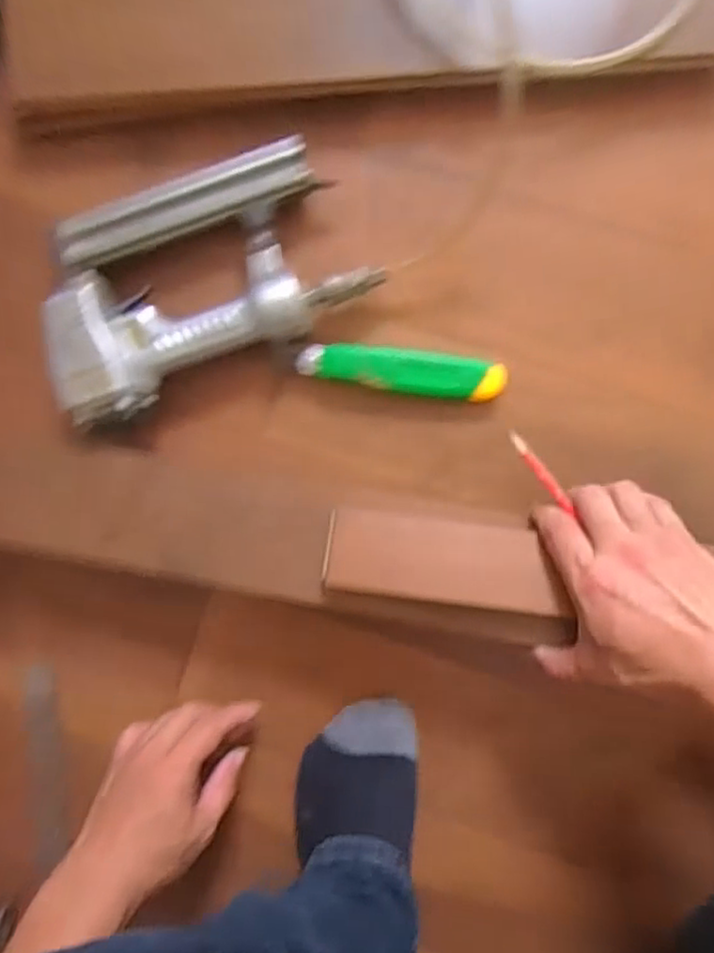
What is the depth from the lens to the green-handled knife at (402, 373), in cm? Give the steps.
Edge pixels: (294, 358), (506, 384)
Physical size parallel to the image plane ≈ 16.9 cm
Size in the image = sqrt((506 - 294)^2 + (384 - 358)^2) = 214 px
Focal length ≈ 670 px
Depth = focal length * physical size / size in the image = 670 * 16.9 / 214 = 52.9 cm
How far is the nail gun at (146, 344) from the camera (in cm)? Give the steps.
Edge pixels: (67, 416), (383, 269)
Physical size parallel to the image plane ≈ 26.6 cm
Size in the image = sqrt((383 - 67)^2 + (416 - 269)^2) = 349 px
Depth = focal length * physical size / size in the image = 670 * 26.6 / 349 = 51.1 cm
